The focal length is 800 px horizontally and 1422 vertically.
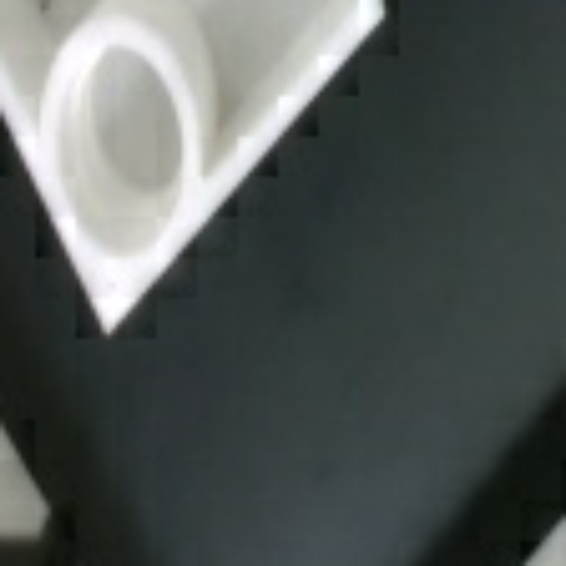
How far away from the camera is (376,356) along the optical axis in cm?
20.5

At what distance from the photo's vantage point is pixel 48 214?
202 millimetres

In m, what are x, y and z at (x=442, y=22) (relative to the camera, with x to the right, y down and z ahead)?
(0.038, -0.035, 0.186)

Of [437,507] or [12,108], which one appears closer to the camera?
[12,108]

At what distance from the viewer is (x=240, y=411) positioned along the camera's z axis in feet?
0.690

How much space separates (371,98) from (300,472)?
0.196 feet

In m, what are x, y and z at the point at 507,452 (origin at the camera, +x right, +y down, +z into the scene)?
(0.059, 0.025, 0.209)

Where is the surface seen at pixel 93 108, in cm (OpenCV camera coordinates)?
(-4.4, -2.3, 19.1)

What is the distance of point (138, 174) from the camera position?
19.7 centimetres

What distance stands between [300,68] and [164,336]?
2.45 inches

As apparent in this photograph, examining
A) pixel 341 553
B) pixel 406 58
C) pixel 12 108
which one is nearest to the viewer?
pixel 12 108

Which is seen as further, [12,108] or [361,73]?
[361,73]

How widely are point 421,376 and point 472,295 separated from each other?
0.018 metres

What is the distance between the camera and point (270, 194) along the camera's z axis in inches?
7.79

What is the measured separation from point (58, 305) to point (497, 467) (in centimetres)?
11.5

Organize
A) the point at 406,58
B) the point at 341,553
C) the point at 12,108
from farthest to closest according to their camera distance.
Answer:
the point at 341,553 → the point at 406,58 → the point at 12,108

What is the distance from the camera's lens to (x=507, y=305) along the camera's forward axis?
20.0 cm

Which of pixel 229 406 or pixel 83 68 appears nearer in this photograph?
pixel 83 68

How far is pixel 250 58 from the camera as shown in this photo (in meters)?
0.189

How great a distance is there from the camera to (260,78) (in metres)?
0.190

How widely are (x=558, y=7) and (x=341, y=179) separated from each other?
0.058m

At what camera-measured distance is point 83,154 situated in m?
0.182

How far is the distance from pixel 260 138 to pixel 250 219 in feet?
0.118
